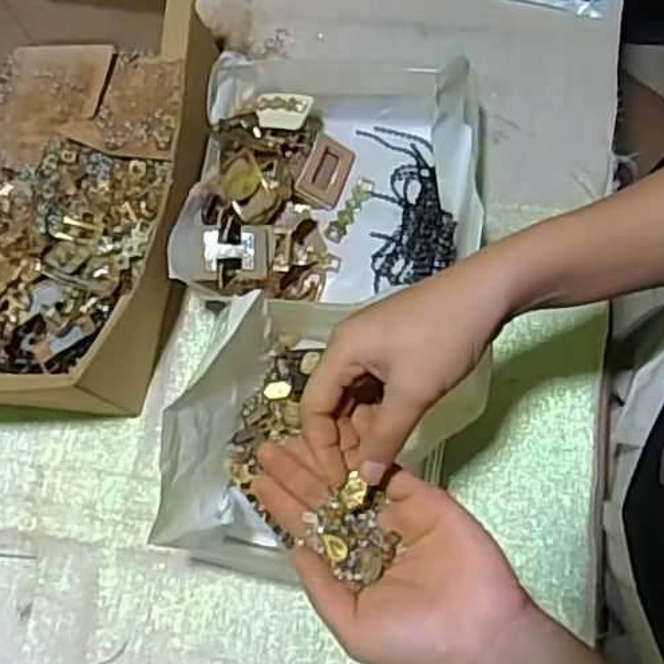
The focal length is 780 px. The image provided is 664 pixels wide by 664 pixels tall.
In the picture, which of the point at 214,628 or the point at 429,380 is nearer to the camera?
the point at 429,380

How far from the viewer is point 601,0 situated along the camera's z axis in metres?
0.619

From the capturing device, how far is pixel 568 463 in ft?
1.787

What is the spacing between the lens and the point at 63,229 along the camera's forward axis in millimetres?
587

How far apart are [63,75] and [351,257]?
11.92 inches

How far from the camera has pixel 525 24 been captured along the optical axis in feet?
2.059

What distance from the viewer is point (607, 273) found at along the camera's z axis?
0.373 metres

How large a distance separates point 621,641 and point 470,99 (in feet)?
1.231

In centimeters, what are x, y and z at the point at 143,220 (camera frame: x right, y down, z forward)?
(-14.1, -8.5, 58.9)

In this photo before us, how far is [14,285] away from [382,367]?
320 mm

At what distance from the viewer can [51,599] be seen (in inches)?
22.45

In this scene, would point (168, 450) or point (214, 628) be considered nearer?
point (168, 450)

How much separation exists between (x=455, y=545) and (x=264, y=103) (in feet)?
1.175

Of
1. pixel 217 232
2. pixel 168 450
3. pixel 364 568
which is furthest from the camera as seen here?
pixel 217 232

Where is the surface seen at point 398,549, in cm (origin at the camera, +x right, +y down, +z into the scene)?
(3.4, 10.6, 40.5)

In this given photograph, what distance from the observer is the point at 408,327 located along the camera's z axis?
0.364 metres

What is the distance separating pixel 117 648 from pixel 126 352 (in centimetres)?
19.9

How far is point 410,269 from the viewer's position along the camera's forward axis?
575mm

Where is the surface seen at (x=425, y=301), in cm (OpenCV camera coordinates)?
(4.4, -1.5, 36.7)

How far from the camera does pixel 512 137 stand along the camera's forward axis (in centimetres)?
60.9

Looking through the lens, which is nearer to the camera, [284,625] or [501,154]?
[284,625]

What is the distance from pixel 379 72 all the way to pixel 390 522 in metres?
0.361

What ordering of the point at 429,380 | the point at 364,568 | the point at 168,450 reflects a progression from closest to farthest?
1. the point at 429,380
2. the point at 364,568
3. the point at 168,450
